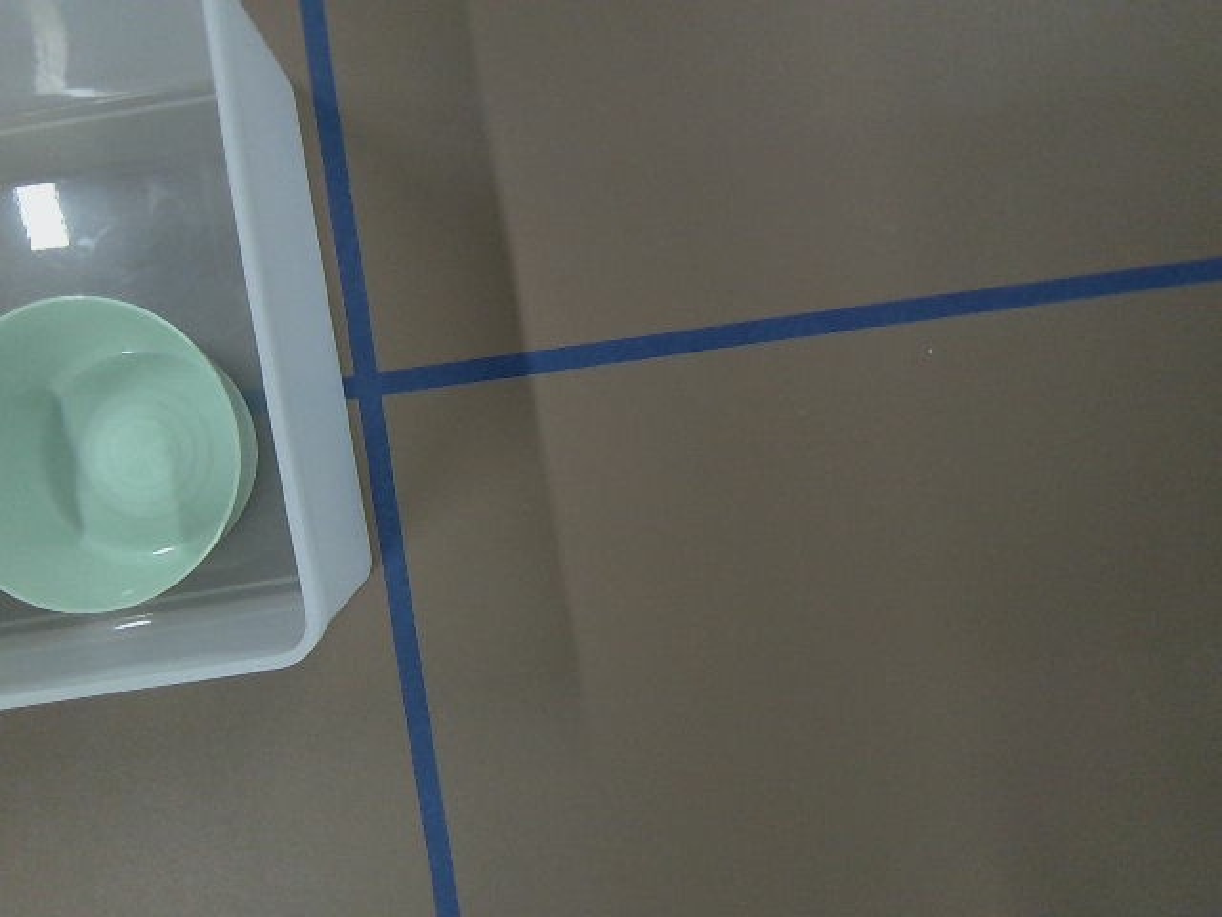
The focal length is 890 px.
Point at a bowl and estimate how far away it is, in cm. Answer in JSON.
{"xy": [115, 453], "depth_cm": 37.9}
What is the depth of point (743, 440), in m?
0.379
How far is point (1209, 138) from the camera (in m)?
0.377
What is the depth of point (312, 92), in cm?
37.3
